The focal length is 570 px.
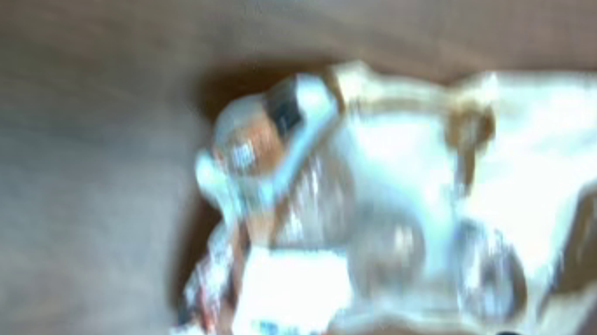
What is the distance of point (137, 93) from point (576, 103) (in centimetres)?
18.4

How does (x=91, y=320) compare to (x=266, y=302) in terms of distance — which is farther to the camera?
(x=91, y=320)

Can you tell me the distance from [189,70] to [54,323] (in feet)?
0.46

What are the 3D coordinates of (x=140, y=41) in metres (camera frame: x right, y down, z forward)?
(-0.060, -0.048, 0.209)

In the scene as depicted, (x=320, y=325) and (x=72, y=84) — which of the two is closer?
(x=72, y=84)

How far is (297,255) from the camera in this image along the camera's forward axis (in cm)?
23.2

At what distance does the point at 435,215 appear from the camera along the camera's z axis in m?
0.26

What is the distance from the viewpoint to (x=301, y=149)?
21.9cm

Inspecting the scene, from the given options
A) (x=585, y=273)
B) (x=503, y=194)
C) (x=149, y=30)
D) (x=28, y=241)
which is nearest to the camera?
(x=149, y=30)

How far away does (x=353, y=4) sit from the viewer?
22.5 cm

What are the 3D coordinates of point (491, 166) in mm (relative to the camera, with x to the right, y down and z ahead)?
(79, 0, 252)

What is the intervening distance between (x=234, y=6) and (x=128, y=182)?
3.36 inches

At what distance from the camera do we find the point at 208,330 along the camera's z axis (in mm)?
245

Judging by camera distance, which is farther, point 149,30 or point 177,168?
point 177,168

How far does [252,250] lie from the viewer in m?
0.23

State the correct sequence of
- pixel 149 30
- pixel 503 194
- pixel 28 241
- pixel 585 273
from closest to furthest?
pixel 149 30, pixel 28 241, pixel 503 194, pixel 585 273

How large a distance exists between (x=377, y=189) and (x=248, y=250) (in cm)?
5.9

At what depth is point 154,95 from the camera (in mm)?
220

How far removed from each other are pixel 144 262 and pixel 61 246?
0.123 ft

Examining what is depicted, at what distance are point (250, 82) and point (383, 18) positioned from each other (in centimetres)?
5.8

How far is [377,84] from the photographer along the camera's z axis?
240 mm

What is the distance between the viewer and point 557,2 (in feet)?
0.81

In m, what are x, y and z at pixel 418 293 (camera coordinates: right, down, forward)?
(0.053, 0.057, 0.269)
